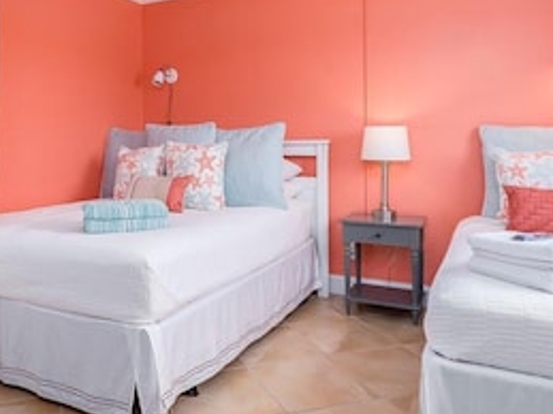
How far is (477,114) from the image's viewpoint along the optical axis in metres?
3.60

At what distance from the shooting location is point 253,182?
139 inches

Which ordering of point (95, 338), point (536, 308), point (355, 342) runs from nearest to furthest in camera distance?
point (536, 308) → point (95, 338) → point (355, 342)

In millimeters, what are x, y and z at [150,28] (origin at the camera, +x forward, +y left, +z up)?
(4400, 1141, 1598)

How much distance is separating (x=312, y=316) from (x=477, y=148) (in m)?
1.52

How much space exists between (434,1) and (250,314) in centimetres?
240

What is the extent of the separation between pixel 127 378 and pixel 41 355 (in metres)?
0.47

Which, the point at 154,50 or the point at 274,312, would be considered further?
the point at 154,50

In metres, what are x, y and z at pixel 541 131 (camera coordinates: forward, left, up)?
(3.33, -1.51, 0.48)

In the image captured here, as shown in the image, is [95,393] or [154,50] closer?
[95,393]

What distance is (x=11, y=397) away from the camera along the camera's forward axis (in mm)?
2346

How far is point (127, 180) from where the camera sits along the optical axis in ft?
11.0

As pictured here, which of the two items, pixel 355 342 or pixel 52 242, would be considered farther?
pixel 355 342

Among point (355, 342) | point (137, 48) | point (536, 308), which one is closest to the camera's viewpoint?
point (536, 308)

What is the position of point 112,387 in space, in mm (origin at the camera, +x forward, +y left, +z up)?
(2168, 680, -706)

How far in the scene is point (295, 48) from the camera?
3.97 m

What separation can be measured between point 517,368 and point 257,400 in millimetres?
1106

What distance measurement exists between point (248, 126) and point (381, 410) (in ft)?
7.71

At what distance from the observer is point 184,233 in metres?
2.42

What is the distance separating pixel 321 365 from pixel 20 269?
5.08 feet

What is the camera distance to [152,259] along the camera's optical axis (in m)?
2.07

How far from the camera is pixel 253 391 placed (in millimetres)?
2563

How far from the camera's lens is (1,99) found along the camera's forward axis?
3.06 metres
